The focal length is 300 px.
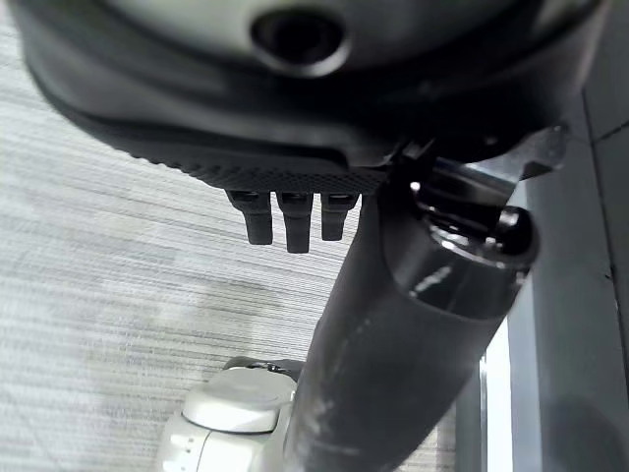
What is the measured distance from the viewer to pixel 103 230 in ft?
1.772

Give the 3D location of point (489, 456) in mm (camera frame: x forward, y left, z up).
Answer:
(474, -253, -328)

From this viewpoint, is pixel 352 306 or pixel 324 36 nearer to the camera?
pixel 324 36

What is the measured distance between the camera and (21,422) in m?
0.446

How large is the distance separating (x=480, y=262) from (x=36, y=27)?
0.079 m

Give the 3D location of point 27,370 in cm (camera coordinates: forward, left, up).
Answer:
(46.2, 46.8, -19.1)

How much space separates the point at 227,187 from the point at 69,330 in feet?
1.909

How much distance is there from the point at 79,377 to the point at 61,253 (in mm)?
208

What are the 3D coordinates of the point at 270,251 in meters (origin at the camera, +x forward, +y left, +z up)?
(0.616, 0.119, -0.008)

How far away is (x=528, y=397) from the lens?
0.513 meters

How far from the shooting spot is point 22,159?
1.737ft

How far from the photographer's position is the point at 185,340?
21.06 inches

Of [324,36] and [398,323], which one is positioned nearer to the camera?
[324,36]

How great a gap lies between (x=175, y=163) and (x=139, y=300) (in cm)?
55.9

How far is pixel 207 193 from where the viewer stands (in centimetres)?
60.8

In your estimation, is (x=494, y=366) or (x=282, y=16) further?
(x=494, y=366)

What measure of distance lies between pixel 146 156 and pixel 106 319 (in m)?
0.573

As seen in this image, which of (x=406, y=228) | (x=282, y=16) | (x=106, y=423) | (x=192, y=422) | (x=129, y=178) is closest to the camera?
(x=282, y=16)

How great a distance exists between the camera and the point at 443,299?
6.1 cm

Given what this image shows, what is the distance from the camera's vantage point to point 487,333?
0.066 m

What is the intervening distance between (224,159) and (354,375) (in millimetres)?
61

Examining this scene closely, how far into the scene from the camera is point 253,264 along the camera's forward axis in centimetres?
60.2

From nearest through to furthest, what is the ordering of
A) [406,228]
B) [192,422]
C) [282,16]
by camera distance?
[282,16]
[406,228]
[192,422]
